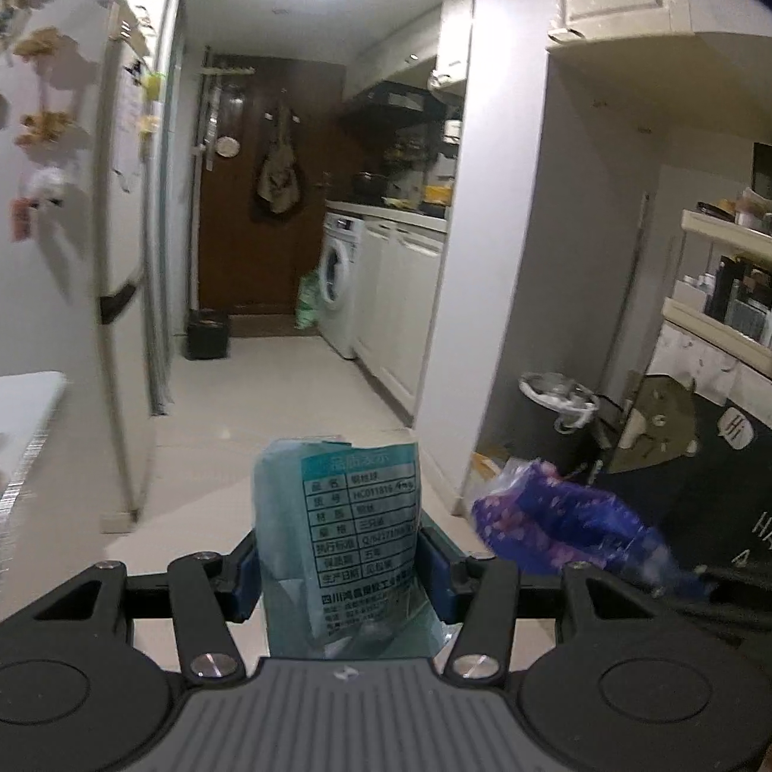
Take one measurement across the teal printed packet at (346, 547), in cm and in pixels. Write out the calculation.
Real span ≈ 4.5 cm
Opposite edges: (256, 549), (416, 547)
Span in pixels = √((416 - 256)² + (549 - 547)²) = 160 px
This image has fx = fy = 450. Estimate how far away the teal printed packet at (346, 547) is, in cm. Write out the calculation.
Depth = focal length × real span / span in pixels = 450 × 4.5 / 160 = 12.7 cm
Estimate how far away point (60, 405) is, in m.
0.413
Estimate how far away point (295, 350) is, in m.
2.655
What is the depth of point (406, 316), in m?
1.803
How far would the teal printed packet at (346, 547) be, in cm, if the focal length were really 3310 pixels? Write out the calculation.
Depth = focal length × real span / span in pixels = 3310 × 4.5 / 160 = 93.1 cm
